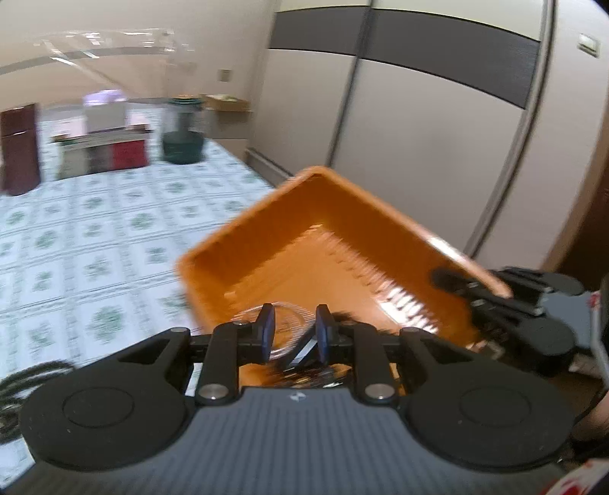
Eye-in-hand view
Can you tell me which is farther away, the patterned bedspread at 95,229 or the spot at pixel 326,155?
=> The spot at pixel 326,155, by depth.
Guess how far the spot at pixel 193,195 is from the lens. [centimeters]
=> About 50.6 centimeters from the camera.
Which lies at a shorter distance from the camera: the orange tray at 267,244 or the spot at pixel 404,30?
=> The orange tray at 267,244 is closer to the camera.
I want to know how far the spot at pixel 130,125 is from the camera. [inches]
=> Close to 20.1 inches.
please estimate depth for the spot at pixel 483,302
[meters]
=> Around 0.164 meters.
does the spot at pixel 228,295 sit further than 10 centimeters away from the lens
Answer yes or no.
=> Yes.
